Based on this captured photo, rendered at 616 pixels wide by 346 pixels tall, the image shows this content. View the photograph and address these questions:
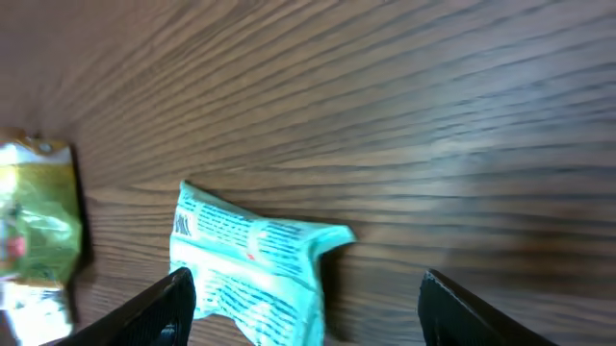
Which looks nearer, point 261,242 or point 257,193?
point 261,242

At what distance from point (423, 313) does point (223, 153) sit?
142 mm

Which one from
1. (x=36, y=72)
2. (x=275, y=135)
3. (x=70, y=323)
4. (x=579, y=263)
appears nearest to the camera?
(x=579, y=263)

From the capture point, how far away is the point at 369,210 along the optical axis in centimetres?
14.6

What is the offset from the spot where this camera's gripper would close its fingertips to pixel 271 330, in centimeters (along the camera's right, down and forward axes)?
(-1.5, 3.6, 4.4)

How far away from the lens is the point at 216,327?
195 mm

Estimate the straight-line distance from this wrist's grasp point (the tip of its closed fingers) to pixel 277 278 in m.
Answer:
0.05

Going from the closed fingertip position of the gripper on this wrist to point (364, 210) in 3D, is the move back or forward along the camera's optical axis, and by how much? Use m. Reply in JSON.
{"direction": "forward", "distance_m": 0.052}

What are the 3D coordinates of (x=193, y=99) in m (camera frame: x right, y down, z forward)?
(-0.074, -0.048, 0.207)

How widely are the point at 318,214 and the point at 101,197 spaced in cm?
20.8

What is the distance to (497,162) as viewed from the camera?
0.394 ft

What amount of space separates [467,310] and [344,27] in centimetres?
13.4

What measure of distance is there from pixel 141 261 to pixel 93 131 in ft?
0.41

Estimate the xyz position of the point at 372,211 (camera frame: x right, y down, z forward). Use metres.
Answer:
(0.031, 0.019, 0.145)

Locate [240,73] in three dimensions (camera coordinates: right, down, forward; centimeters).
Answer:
(-3.9, -5.9, 18.7)

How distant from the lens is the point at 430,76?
0.437 feet

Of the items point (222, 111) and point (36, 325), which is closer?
point (222, 111)

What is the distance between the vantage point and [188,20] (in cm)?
21.2

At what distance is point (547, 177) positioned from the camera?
0.11 meters

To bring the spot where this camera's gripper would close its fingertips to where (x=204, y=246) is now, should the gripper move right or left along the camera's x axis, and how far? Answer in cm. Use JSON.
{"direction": "left", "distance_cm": 5.5}

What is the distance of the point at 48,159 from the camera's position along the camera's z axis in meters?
0.27

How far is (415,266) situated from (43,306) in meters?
0.32

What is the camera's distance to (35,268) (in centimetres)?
24.4

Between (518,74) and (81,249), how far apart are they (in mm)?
341

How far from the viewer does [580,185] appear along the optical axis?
108 millimetres

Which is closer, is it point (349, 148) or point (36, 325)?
point (349, 148)

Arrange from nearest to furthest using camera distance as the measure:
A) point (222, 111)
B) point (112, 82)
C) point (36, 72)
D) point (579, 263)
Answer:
point (579, 263) → point (222, 111) → point (112, 82) → point (36, 72)
